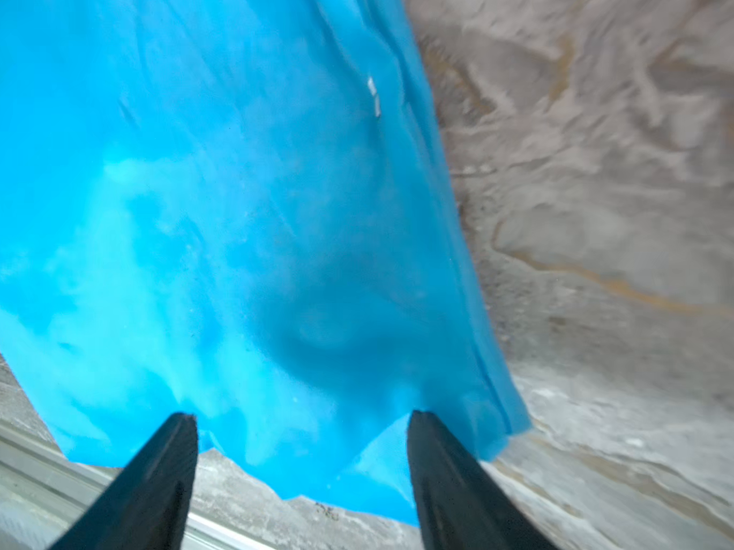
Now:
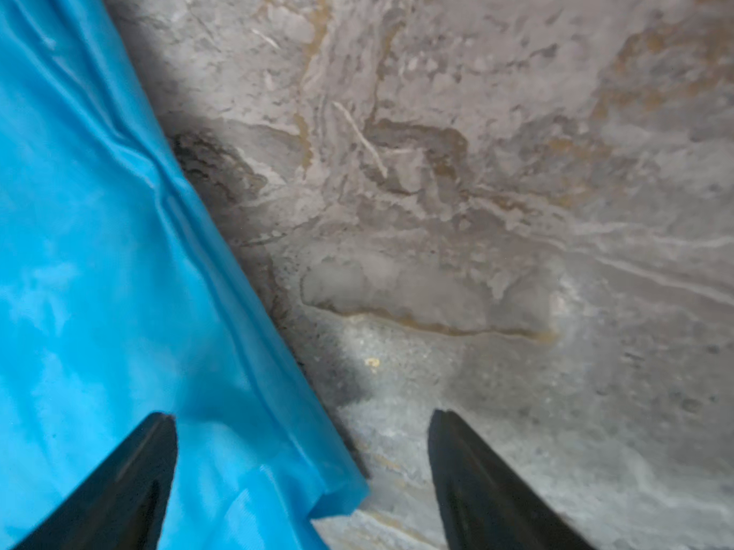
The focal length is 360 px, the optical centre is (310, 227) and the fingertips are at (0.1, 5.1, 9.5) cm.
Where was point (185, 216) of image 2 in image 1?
[419, 126]
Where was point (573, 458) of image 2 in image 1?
out of view
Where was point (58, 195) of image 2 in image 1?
[267, 78]
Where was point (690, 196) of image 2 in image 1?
out of view
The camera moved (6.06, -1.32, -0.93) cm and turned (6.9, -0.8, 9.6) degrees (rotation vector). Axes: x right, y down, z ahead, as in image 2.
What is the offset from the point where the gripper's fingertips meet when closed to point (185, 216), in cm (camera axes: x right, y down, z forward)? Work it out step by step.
Same point in image 1: (419, 126)
Lens distortion: small
With the camera's turn undone = (419, 126) rotated by (-6.9, 0.8, -9.6) degrees = (407, 154)
Disparity in x = 407 − 185 = 222 px
Pixels from centre = 407 − 310 = 97 px
Depth = (focal length × move right − pixels from centre × move ahead) / disparity = (360 × 6.06 − 97 × (-0.93)) / 222 = (2181.6 − (-90.21)) / 222 = 2271.81 / 222 = 10.2 cm
Right of the camera = (x − centre x) × depth / focal length = (185 − 310) × 10.2 / 360 = -3.5 cm
Down from the camera = (y − centre y) × depth / focal length = (216 − 227) × 10.2 / 360 = -0.3 cm
Offset = (right, down, depth) − fingertips = (-3.5, -0.3, 10.2) − (0.1, 5.1, 9.5) = (-3.6, -5.4, 0.7) cm
Between the fingers? no
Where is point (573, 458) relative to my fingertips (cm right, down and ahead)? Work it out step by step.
Same point in image 1: out of view, so can't triangulate
Depth ≈ 10.0 cm
Right of the camera ≈ 7.3 cm
Down from the camera ≈ 6.0 cm
Offset = (right, down, depth) − fingertips = (7.3, 6.0, 10.0) − (0.1, 5.1, 9.5) = (7.2, 0.9, 0.5) cm
Between the fingers? no
